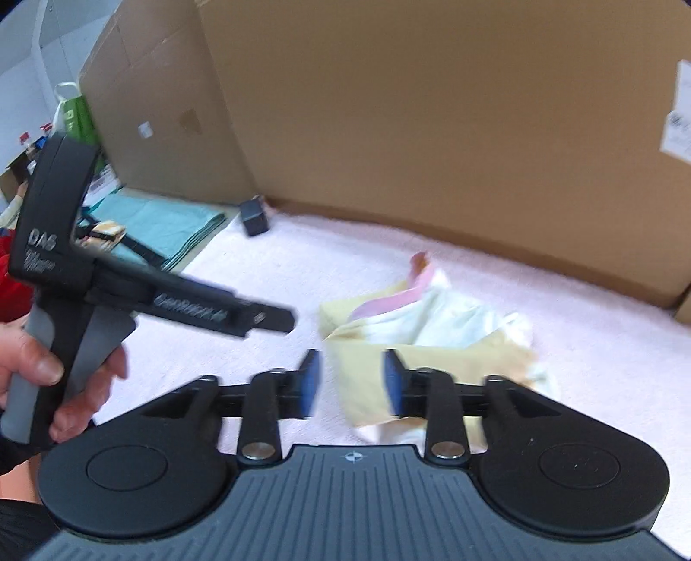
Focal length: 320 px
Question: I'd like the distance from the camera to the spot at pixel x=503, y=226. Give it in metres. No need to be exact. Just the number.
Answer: 0.32

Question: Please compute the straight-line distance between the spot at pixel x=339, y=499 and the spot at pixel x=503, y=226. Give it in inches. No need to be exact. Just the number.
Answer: 13

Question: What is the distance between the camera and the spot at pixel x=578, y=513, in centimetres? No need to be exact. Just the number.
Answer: 3

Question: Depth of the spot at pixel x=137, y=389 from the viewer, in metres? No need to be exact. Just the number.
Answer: 0.32

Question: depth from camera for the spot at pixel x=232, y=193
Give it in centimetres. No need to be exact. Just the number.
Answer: 57

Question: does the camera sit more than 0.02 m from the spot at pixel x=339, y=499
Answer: Yes

